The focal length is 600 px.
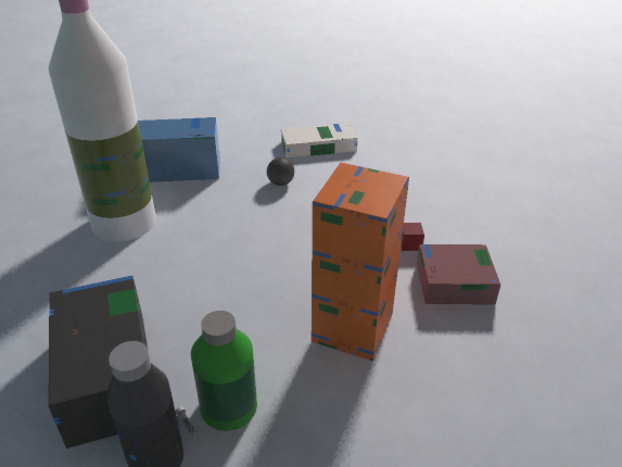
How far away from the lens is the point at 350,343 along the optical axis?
641mm

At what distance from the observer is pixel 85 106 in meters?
0.679

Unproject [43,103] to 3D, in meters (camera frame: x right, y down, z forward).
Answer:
(-0.509, -0.247, 1.128)

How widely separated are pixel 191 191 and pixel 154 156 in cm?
7.5

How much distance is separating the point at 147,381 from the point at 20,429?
19.6 centimetres

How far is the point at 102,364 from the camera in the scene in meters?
0.555

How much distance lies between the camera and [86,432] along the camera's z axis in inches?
21.84

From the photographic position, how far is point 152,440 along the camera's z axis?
0.497 meters

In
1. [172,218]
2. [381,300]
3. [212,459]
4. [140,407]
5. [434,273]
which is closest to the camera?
[140,407]

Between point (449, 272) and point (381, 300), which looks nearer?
point (381, 300)

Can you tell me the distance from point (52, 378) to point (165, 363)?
126 mm

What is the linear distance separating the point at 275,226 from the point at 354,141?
238mm

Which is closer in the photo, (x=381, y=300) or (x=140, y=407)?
(x=140, y=407)

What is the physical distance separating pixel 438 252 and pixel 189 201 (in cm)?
37.0

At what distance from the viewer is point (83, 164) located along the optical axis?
0.731 m

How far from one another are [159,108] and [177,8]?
0.597m

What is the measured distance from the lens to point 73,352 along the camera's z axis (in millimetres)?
566

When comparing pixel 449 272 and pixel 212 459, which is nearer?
pixel 212 459

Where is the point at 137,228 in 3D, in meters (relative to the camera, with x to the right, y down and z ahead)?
(-0.234, -0.007, 0.801)

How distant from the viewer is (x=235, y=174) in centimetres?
93.5

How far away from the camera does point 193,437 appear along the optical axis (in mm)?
570

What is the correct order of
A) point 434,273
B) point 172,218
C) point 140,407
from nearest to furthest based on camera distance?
1. point 140,407
2. point 434,273
3. point 172,218

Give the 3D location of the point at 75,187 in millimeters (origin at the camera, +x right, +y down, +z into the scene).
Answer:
(-359, -70, 904)
